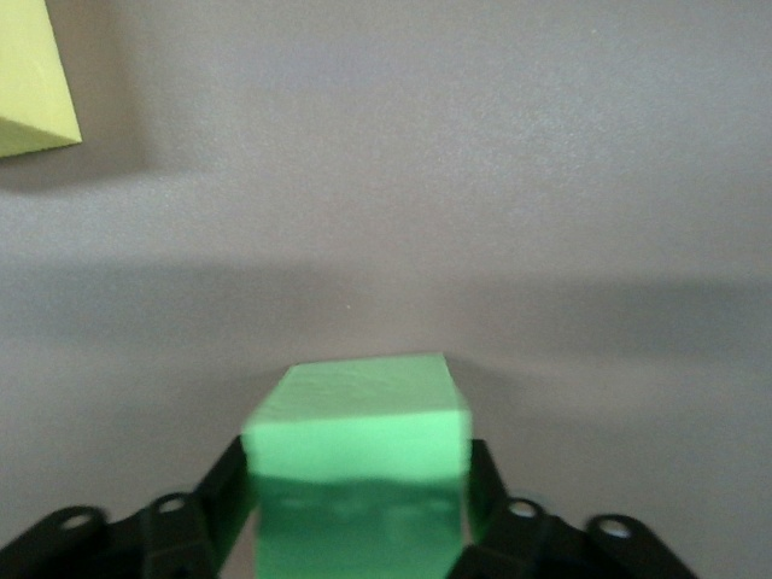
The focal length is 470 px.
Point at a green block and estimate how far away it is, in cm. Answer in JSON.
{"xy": [357, 443], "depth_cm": 12.6}
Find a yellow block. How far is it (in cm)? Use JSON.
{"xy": [39, 121], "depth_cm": 14.5}
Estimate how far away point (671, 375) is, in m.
0.18
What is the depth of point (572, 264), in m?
0.18
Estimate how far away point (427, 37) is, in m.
0.16
